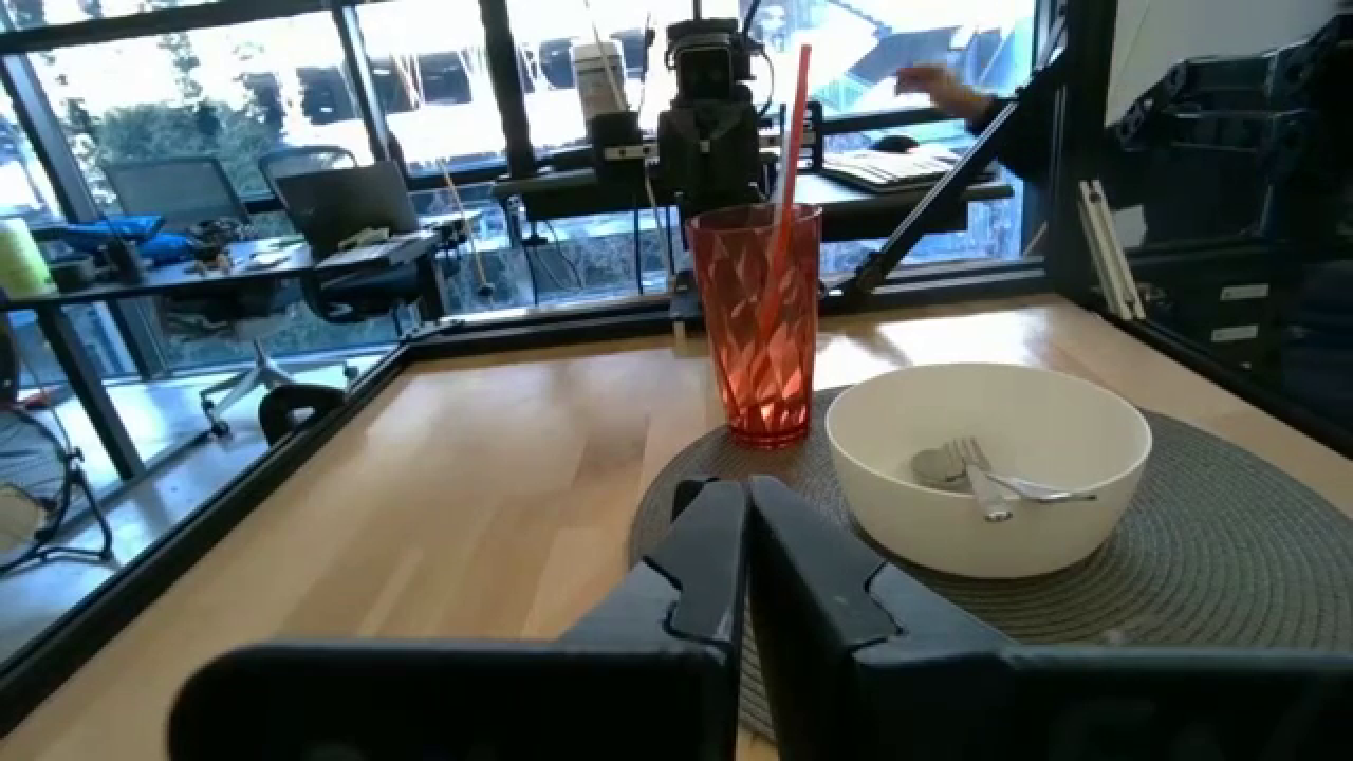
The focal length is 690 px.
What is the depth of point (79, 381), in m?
2.23
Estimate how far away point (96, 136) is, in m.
2.97
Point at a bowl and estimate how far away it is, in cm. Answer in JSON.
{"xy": [1064, 436], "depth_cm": 37.8}
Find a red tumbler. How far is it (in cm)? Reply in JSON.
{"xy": [757, 309], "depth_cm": 43.9}
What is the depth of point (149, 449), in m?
2.65
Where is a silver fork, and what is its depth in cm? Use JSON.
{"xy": [988, 495], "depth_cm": 28.5}
